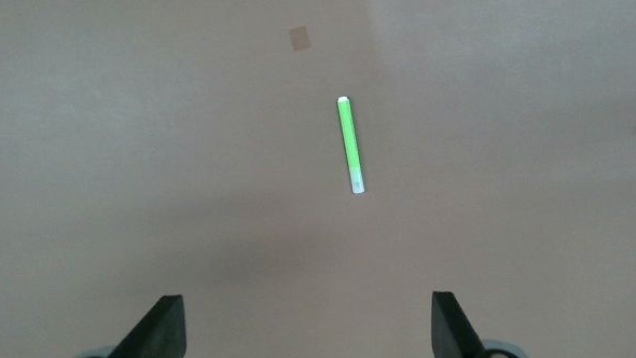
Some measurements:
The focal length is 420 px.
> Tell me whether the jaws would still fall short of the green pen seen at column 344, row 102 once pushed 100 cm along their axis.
No.
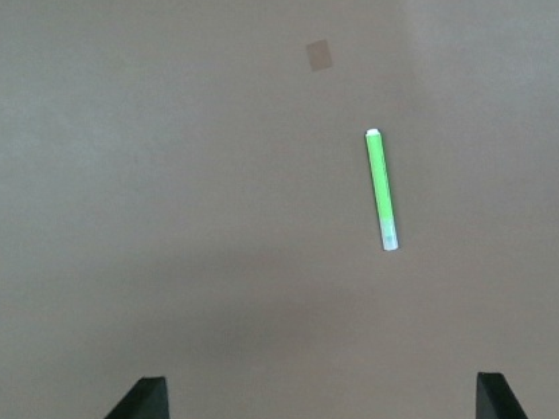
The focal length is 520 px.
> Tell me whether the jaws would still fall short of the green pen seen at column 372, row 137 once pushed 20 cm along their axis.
Yes.
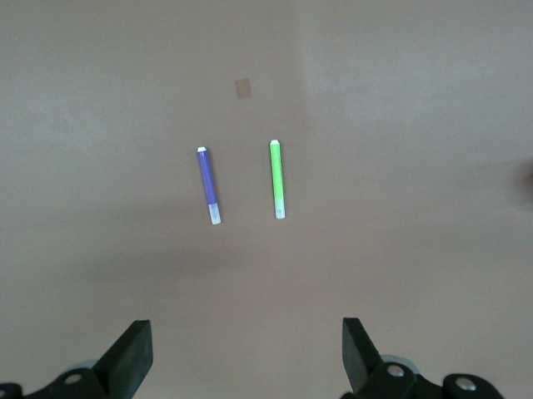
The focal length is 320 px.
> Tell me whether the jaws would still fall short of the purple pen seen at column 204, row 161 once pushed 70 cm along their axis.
No.
